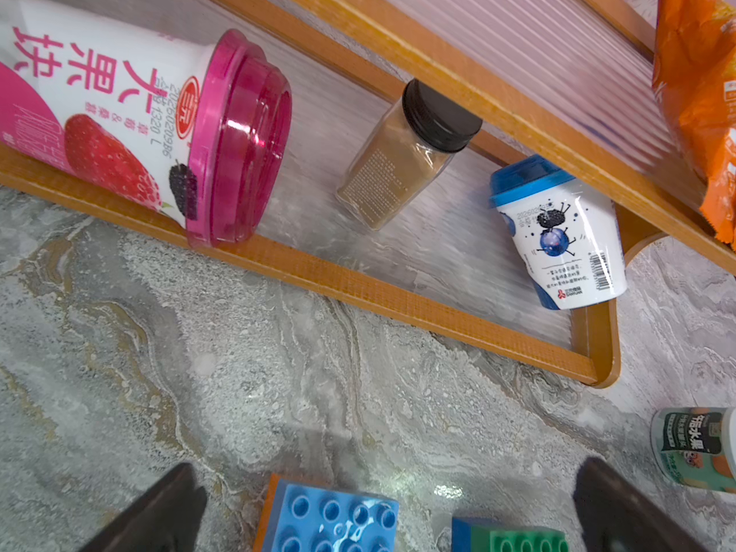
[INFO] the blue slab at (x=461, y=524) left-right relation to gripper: right
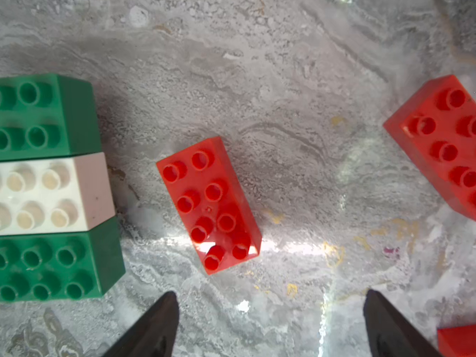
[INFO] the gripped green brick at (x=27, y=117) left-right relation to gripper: left
